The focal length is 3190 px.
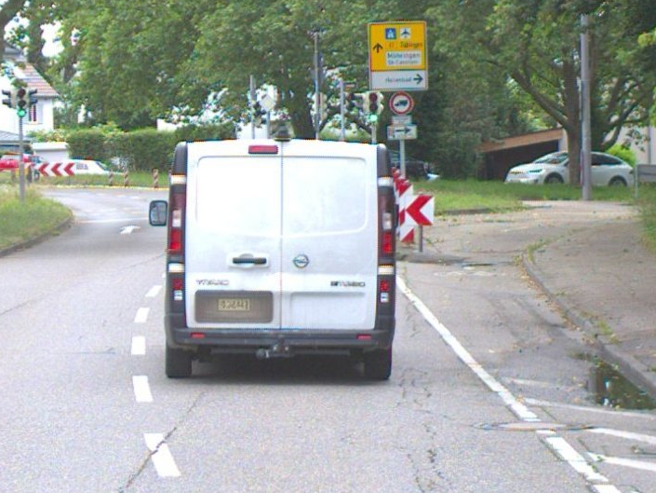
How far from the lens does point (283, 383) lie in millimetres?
25338

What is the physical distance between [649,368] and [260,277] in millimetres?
4640

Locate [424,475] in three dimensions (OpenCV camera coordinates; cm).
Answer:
(54, 127, 1781)

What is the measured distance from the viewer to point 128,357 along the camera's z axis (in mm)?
28475

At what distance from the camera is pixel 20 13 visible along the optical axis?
64.3 meters

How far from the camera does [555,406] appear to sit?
23.0m

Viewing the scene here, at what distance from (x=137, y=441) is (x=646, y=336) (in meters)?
11.6

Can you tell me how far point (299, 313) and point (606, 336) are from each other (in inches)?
326

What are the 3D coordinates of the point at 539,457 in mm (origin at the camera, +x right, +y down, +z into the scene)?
(1261, 1247, 19059)

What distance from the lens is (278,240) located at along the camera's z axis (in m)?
24.6

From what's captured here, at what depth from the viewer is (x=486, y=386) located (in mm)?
25182

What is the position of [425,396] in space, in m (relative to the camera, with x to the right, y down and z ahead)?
(0.73, 1.12, 24.00)

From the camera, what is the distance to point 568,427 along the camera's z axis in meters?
21.2

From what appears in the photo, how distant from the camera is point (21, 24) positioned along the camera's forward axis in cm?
6421

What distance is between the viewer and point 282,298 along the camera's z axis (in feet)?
80.8
